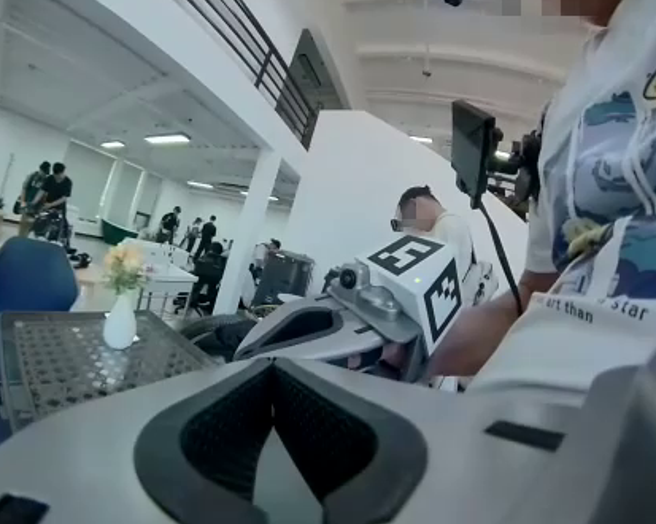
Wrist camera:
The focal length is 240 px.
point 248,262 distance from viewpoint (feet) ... 10.5
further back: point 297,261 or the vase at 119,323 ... point 297,261
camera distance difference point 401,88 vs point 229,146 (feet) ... 5.7
